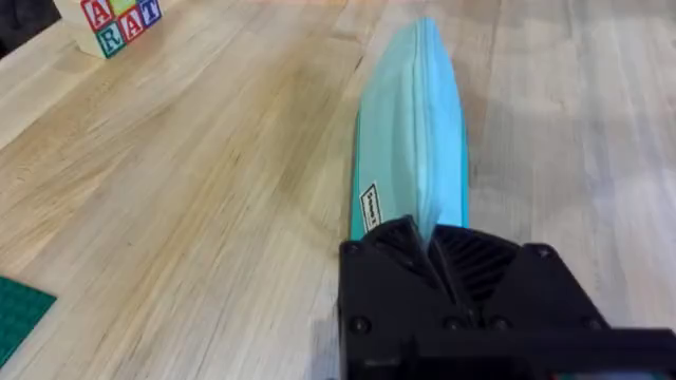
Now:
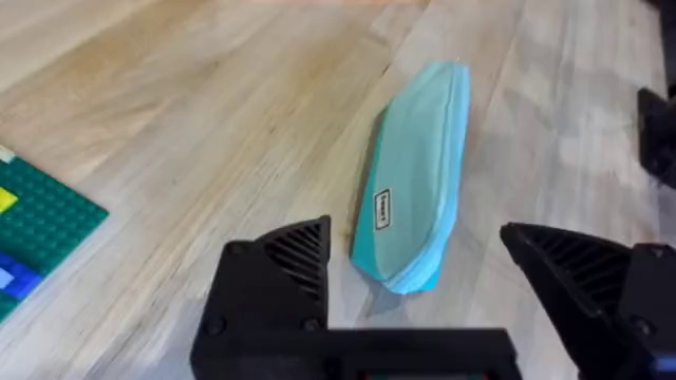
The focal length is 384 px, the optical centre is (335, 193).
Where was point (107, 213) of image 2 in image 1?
[54, 297]
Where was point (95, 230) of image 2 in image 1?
[40, 320]
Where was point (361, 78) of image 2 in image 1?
[332, 79]
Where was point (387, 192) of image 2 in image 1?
[372, 188]
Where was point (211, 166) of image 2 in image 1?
[170, 215]
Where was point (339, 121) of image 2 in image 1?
[314, 130]
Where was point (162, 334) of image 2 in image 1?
out of view
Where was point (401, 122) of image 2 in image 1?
[373, 105]
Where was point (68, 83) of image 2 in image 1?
[12, 171]
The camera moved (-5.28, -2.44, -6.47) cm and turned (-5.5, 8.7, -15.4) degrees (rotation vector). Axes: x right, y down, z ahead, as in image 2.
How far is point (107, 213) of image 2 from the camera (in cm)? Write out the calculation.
In image 1: (54, 297)
Lens distortion: small
Corrected for the turn = (54, 297) rotated by (5.5, -8.7, 15.4) degrees = (-58, 175)
Disparity in x = -58 − 107 = -165 px
Pixels from centre = -58 − 335 = -393 px
Depth = (focal length × move right − pixels from centre × move ahead) / disparity = (384 × (-5.28) − (-393) × (-6.47)) / (-165) = (-2027.52 − 2542.71) / (-165) = -4570.23 / (-165) = 27.7 cm
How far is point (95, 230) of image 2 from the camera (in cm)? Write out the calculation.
In image 1: (40, 320)
Lens distortion: small
Corrected for the turn = (40, 320) rotated by (5.5, -8.7, 15.4) degrees = (-81, 195)
Disparity in x = -81 − 95 = -176 px
Pixels from centre = -81 − 335 = -416 px
Depth = (focal length × move right − pixels from centre × move ahead) / disparity = (384 × (-5.28) − (-416) × (-6.47)) / (-176) = (-2027.52 − 2691.52) / (-176) = -4719.04 / (-176) = 26.8 cm
